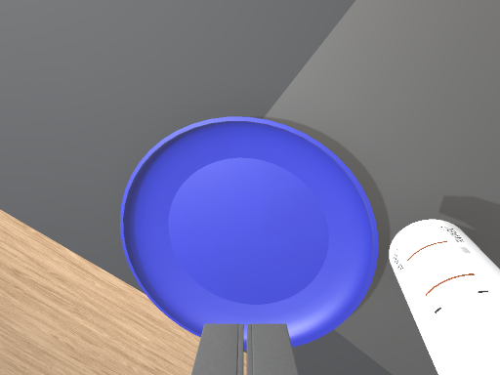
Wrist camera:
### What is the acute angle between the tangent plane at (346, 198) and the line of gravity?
66 deg.

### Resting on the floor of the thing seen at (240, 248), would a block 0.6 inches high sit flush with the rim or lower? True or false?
True.

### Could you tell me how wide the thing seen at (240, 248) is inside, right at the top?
9.3 inches.

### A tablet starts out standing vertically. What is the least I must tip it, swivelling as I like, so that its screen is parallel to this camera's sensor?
68 deg.

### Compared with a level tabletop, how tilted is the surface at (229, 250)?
0 deg.

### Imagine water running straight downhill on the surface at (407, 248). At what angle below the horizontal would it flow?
90 deg.

